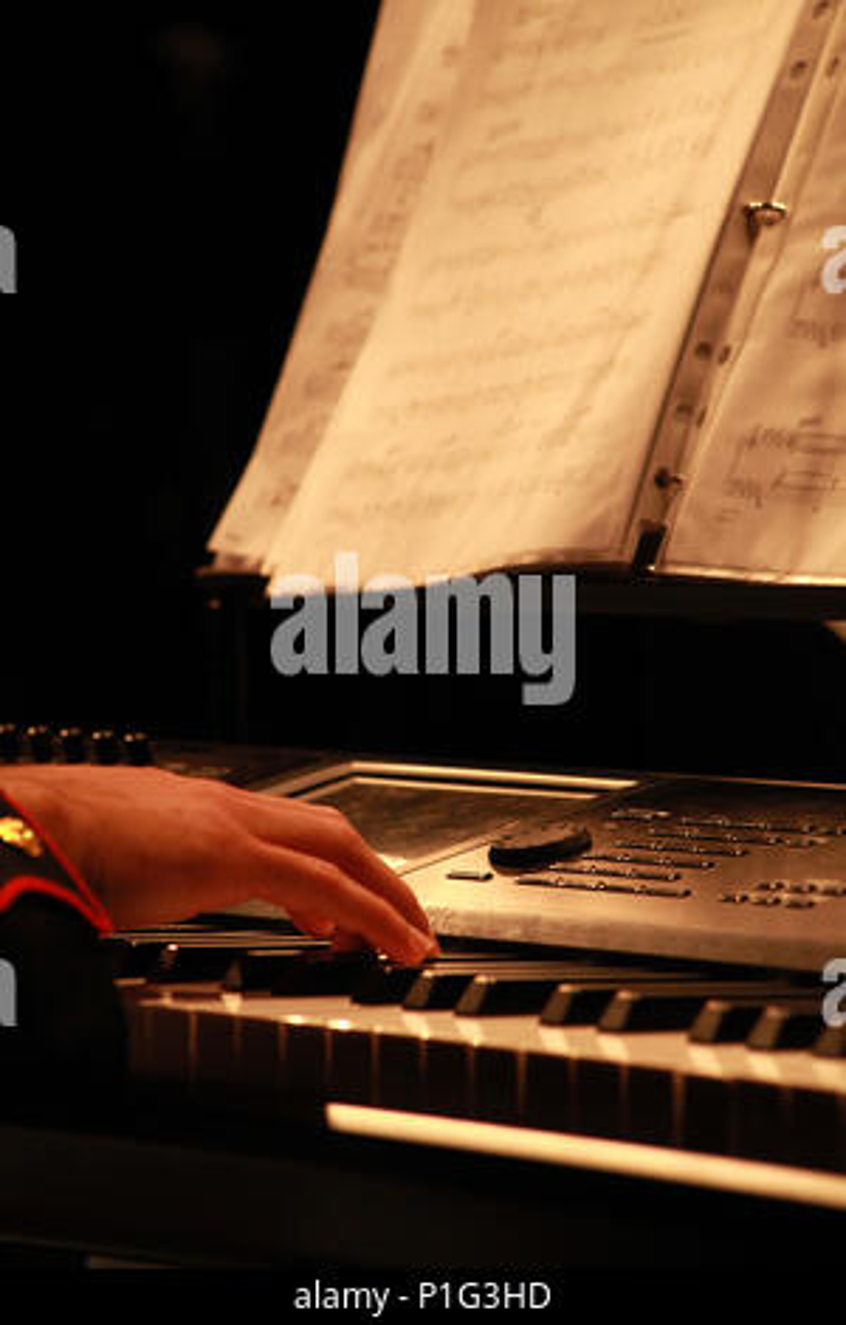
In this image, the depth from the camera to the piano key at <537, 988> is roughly 1.14 m.
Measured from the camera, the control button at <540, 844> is 1.28 m away.
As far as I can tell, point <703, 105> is 1.48 m from the camera.
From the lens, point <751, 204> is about 1.43 m away.
